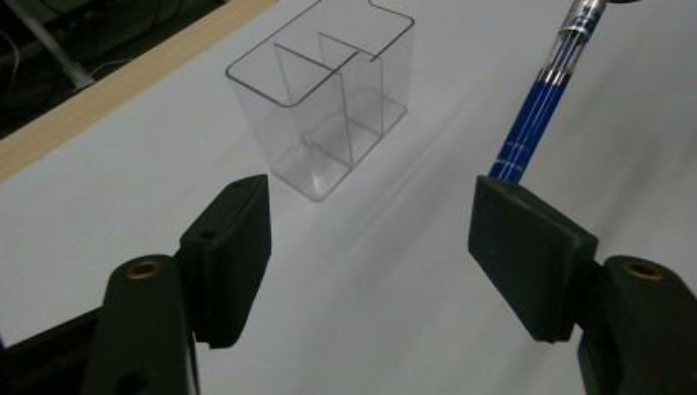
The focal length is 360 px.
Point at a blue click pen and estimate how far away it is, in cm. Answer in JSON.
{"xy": [513, 168], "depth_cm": 13.4}
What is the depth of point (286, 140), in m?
0.23
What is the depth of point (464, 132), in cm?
30.8
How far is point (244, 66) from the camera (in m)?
0.23
